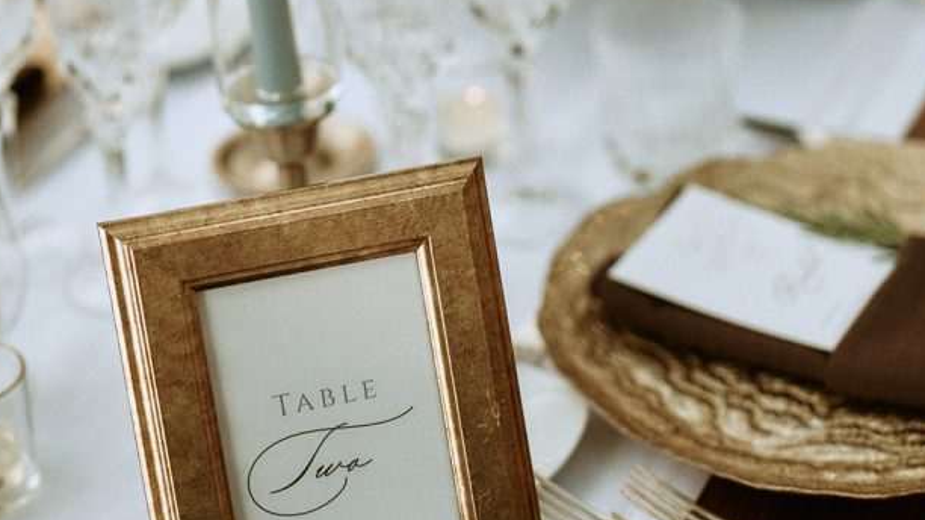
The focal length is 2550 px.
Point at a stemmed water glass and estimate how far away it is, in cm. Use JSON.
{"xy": [95, 3], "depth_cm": 118.2}
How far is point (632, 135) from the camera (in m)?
1.246
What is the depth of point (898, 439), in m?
1.015
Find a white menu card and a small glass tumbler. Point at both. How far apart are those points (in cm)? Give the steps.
White menu card: pixel (753, 268), depth ≈ 109.4 cm
Small glass tumbler: pixel (667, 76), depth ≈ 123.6 cm
Gap in the image plane ≈ 8.8 cm
Depth gap = 123.6 − 109.4 = 14.2 cm
Straight-line distance = √(gap in the image plane² + depth gap²) = √(8.8² + 14.2²) = 16.7 cm
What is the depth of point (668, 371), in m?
1.068
